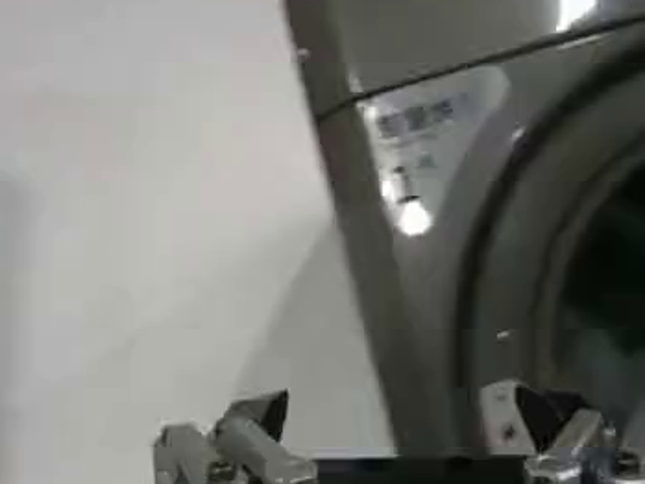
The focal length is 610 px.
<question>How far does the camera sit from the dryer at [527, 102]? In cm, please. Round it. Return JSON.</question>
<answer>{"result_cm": 50}</answer>
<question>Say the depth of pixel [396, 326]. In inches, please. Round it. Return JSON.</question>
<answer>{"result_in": 19}</answer>
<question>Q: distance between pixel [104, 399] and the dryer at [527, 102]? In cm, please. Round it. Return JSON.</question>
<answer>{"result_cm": 95}</answer>
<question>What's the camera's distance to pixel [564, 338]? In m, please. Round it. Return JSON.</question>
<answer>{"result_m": 0.46}</answer>
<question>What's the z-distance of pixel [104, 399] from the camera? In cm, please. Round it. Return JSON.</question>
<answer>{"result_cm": 115}</answer>
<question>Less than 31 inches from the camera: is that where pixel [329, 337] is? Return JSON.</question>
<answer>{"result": false}</answer>
